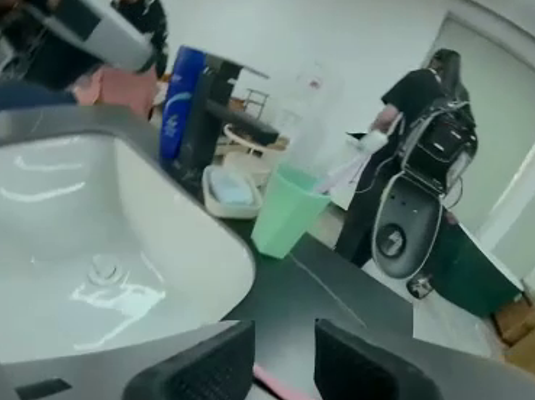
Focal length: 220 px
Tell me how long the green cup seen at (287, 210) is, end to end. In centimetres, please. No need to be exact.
I make the green cup seen at (287, 210) about 11 centimetres.
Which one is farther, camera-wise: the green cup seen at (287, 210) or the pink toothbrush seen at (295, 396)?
The green cup, by depth.
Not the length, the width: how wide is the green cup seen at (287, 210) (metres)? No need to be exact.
That'd be about 0.06 metres.
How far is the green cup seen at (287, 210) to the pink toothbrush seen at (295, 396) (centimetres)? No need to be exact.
approx 16 centimetres
